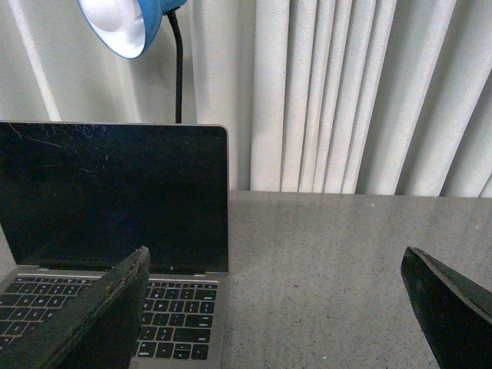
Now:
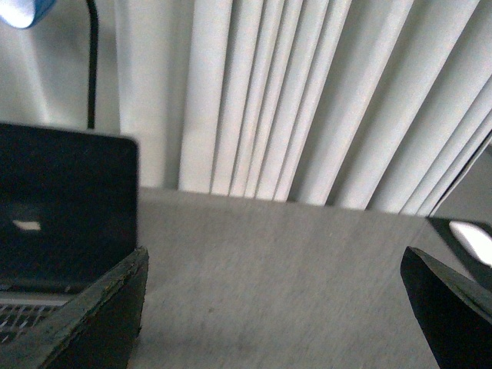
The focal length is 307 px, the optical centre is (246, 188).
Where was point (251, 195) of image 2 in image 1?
[320, 189]
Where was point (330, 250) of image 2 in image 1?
[406, 234]
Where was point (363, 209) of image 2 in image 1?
[437, 194]
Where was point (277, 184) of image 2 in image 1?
[344, 178]
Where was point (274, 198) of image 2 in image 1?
[342, 191]
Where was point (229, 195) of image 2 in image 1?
[299, 190]
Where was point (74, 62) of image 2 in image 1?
[160, 87]
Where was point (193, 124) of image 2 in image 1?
[261, 126]
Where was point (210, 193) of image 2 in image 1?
[280, 189]
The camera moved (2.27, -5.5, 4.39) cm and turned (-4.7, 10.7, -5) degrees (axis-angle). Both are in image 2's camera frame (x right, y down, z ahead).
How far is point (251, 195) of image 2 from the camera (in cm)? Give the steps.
In image 1: (320, 189)
Lens distortion: small
Without the rotation = (320, 189) rotated by (4.7, -10.7, 5) degrees = (262, 168)
Shift in y = 168 - 195 = -27 px
Pixels from centre = 168 - 188 = -20 px
Depth = (focal length * move down - pixels from centre * move ahead) / shift = (307 * (-5.5) - (-20) * 4.39) / (-27) = (-1688.5 - (-87.8)) / (-27) = -1600.7 / (-27) = 59.3 cm
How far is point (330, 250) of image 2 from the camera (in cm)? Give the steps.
In image 1: (406, 234)
Lens distortion: small
Without the rotation = (406, 234) rotated by (4.7, -10.7, 5) degrees = (335, 216)
Shift in y = 216 - 250 = -34 px
Pixels from centre = 216 - 188 = 28 px
Depth = (focal length * move down - pixels from centre * move ahead) / shift = (307 * (-5.5) - 28 * 4.39) / (-34) = (-1688.5 - 122.92) / (-34) = -1811.42 / (-34) = 53.3 cm
